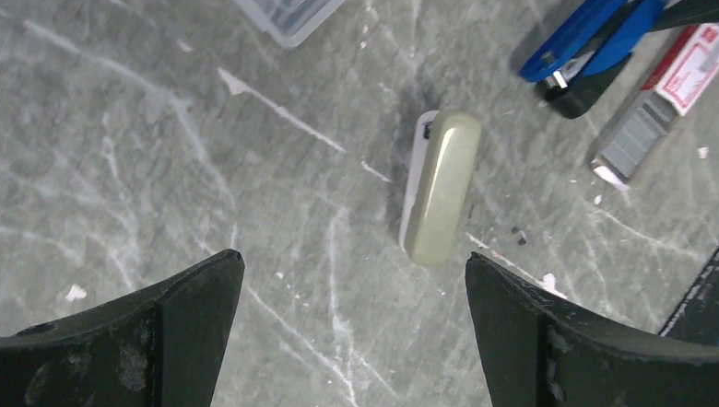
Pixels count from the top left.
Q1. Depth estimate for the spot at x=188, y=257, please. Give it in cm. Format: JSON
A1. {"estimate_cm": 27.9}

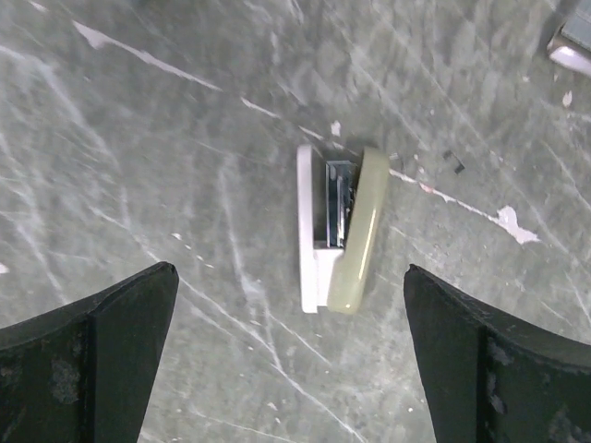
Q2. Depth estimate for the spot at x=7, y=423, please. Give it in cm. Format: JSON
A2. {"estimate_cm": 6.7}

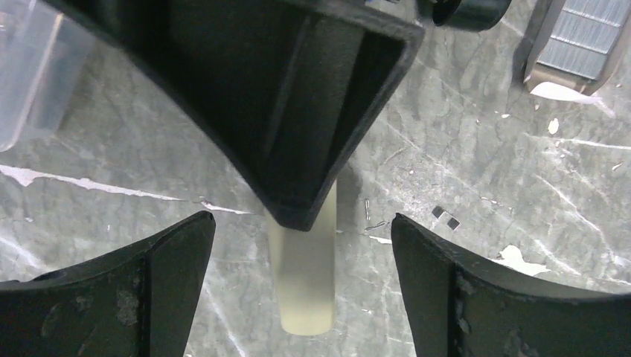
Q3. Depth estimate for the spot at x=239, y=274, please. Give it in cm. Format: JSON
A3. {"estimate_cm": 19.4}

